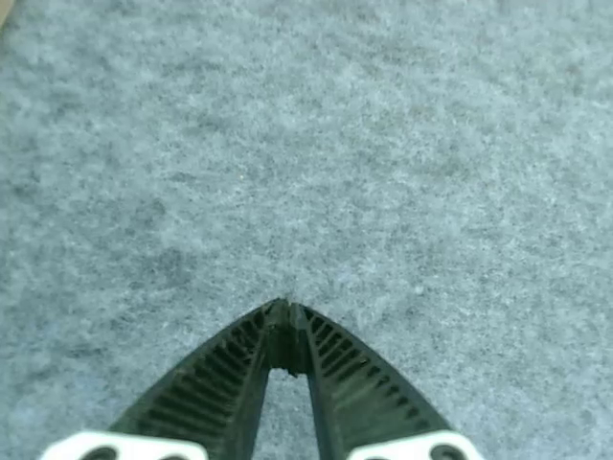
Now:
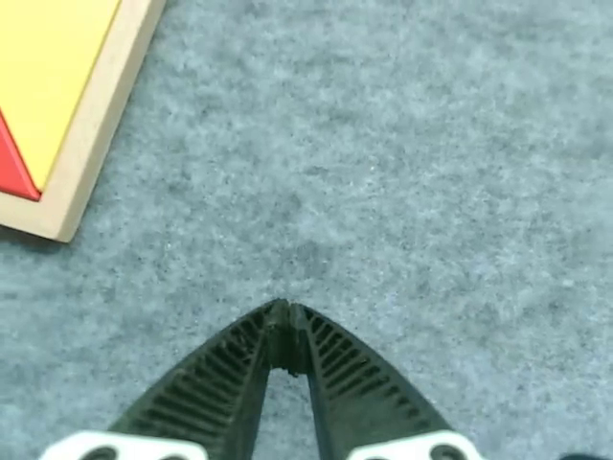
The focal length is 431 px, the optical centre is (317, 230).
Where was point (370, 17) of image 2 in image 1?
[244, 27]
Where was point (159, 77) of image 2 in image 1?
[11, 70]
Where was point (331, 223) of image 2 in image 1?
[197, 231]
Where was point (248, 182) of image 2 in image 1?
[107, 186]
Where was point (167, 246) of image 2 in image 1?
[9, 254]
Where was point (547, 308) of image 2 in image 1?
[403, 313]
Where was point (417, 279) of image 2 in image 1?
[283, 287]
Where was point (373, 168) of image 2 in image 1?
[242, 176]
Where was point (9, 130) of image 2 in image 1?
out of view
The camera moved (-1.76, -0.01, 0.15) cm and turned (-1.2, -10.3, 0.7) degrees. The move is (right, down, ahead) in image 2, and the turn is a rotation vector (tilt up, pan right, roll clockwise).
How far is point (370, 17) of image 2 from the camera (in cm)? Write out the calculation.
Match in image 1: (244, 27)
Lens distortion: small
With the camera's turn undone = (244, 27) rotated by (1.2, 10.3, -0.7) degrees = (319, 19)
Shift in x = 319 - 370 = -51 px
Pixels from centre = 319 - 317 = 2 px
Depth = (focal length * move right - pixels from centre * move ahead) / shift = (431 * (-1.76) - 2 * 0.15) / (-51) = (-758.56 - 0.3) / (-51) = -758.86 / (-51) = 14.9 cm
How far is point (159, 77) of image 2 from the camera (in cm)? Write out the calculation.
Match in image 1: (11, 70)
Lens distortion: small
With the camera's turn undone = (11, 70) rotated by (1.2, 10.3, -0.7) degrees = (112, 79)
Shift in x = 112 - 159 = -47 px
Pixels from centre = 112 - 317 = -205 px
Depth = (focal length * move right - pixels from centre * move ahead) / shift = (431 * (-1.76) - (-205) * 0.15) / (-47) = (-758.56 - (-30.75)) / (-47) = -727.81 / (-47) = 15.5 cm
